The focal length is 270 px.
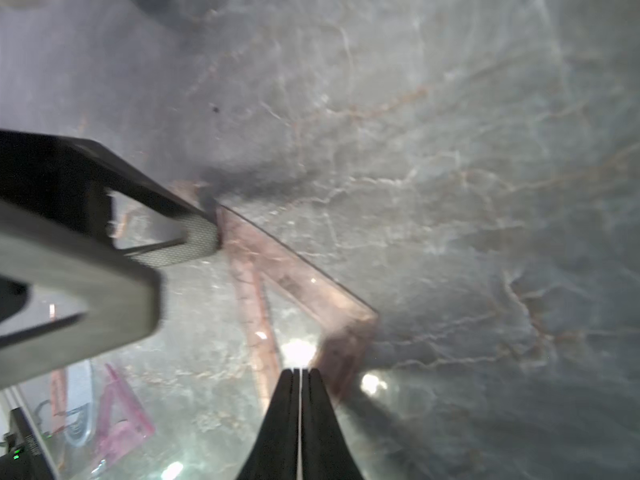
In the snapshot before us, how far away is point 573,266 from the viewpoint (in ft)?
0.234

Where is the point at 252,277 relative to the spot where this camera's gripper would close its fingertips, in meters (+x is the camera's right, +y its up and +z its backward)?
(-0.023, 0.033, -0.024)

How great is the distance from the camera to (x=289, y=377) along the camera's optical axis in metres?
0.091

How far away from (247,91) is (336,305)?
96 millimetres

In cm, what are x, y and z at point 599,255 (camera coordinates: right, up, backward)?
(6.5, -0.3, -6.9)

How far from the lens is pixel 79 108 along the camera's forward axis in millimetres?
222

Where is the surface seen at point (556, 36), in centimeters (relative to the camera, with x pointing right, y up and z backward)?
(5.8, 4.7, -7.1)

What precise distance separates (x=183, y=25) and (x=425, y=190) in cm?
15.5

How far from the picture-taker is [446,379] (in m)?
0.085

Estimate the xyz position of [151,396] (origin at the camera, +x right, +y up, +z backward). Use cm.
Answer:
(-10.9, -9.4, -16.6)

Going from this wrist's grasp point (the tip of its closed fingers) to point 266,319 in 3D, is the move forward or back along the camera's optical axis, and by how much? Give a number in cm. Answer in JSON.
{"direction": "forward", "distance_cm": 2.0}

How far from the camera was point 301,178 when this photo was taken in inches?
4.22

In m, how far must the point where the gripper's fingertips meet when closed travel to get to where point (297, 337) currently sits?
0.017

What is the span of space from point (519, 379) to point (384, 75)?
0.092 m

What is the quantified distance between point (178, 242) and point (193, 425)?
0.323 ft

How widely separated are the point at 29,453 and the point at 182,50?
48.7 cm

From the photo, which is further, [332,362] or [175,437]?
[175,437]

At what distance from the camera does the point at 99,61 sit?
0.648 ft

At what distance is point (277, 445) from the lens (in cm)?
6.5

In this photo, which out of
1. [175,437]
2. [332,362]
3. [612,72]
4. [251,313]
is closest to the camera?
[612,72]

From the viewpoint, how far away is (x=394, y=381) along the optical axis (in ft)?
0.304

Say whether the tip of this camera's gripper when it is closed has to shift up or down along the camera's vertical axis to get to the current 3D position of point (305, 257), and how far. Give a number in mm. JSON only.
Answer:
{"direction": "up", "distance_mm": 42}

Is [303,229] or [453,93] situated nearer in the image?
[453,93]

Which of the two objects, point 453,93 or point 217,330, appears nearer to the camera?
point 453,93

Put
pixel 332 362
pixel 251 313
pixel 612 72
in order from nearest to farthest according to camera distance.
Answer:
pixel 612 72
pixel 332 362
pixel 251 313

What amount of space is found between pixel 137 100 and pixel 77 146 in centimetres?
8.3

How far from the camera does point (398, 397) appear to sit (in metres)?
0.092
